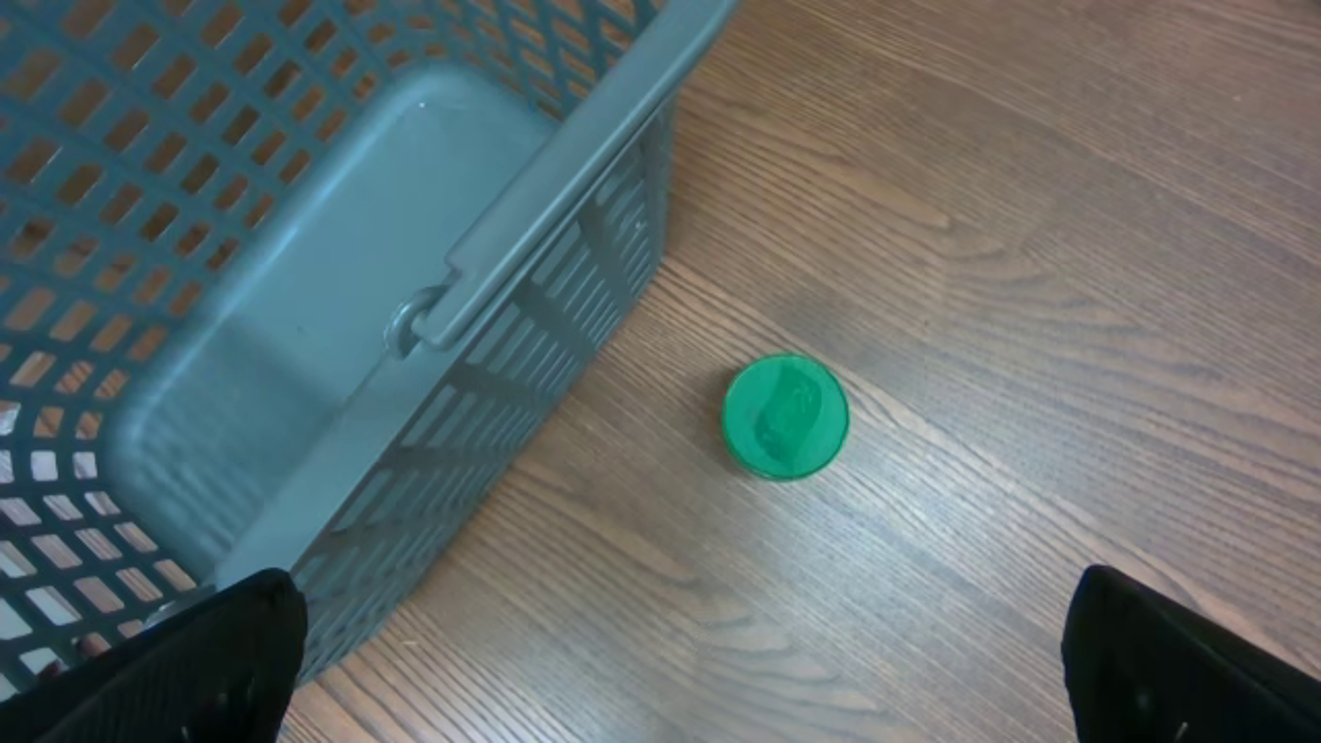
How far is the grey basket at pixel (333,197) from me, looking through this camera? In inches, please.

17.5

Quick check: width of the green-lidded jar at pixel (787,403)? In inches, please.

2.6

What distance separates the green-lidded jar at pixel (787,403) from the camera? In inches, please.

13.7

